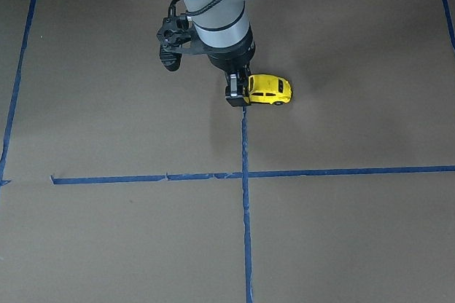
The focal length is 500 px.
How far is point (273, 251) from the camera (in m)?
0.783
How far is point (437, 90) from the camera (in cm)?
91.5
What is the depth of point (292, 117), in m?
0.881
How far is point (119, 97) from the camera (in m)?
0.881
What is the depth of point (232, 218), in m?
0.806
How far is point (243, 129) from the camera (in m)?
0.865
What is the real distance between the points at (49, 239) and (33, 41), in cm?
36.8
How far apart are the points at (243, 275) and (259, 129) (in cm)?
24.4
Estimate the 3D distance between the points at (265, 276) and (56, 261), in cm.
31.8
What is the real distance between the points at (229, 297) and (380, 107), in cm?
41.0
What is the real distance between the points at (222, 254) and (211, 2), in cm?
39.0
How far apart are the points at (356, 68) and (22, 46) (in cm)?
61.0
